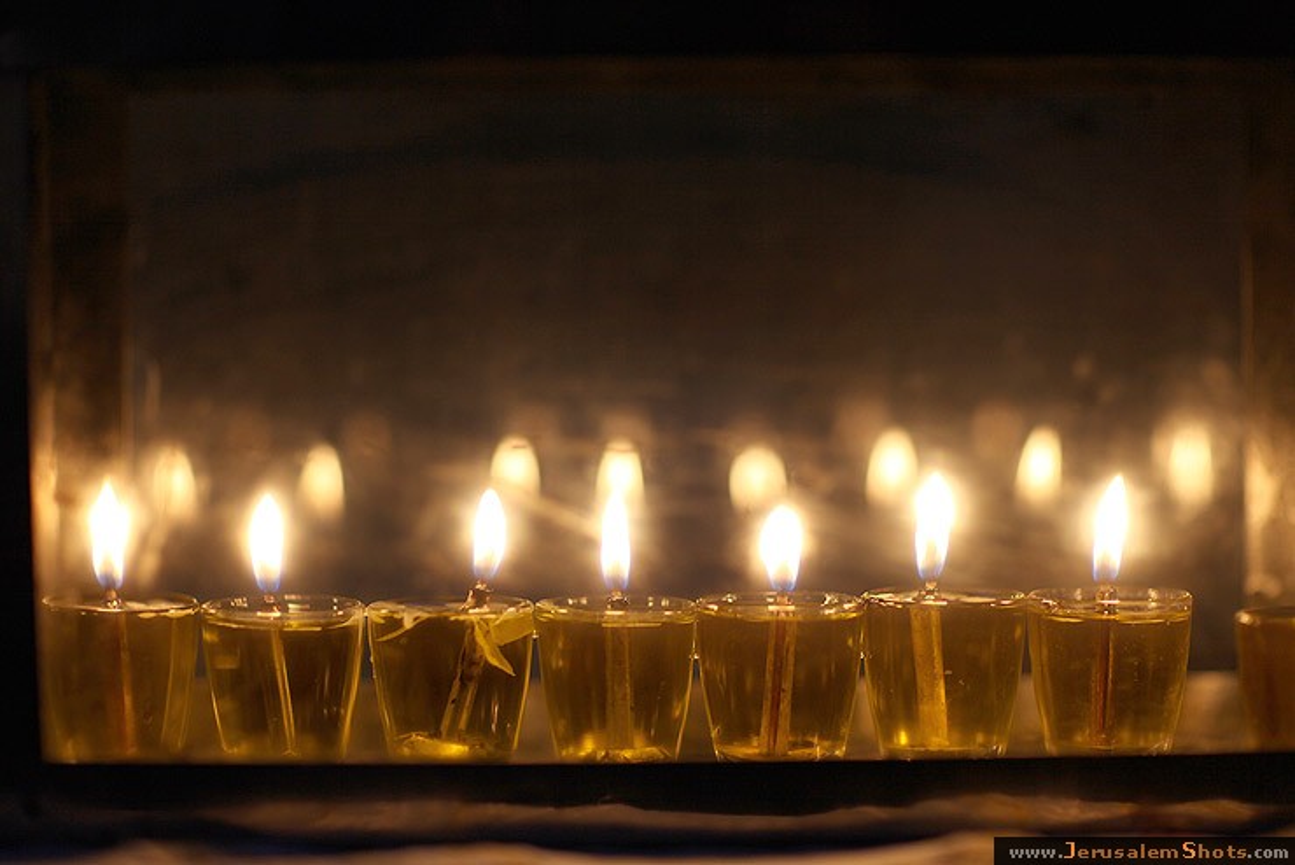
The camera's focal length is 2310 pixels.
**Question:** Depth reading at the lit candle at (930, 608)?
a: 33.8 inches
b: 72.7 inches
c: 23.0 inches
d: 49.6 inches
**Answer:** c

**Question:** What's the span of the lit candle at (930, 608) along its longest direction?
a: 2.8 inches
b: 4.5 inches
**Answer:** a

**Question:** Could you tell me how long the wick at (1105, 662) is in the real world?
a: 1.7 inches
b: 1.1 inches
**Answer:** a

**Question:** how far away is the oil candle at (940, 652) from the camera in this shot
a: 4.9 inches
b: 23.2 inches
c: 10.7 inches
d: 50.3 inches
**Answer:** b

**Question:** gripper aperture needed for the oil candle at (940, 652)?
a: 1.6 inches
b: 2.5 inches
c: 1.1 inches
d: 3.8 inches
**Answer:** a

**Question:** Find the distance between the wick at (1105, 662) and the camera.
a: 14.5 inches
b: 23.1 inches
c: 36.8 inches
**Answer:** b

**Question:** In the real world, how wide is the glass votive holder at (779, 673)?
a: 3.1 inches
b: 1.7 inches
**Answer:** b

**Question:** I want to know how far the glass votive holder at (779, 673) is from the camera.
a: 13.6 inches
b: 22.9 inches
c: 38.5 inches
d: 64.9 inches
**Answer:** b

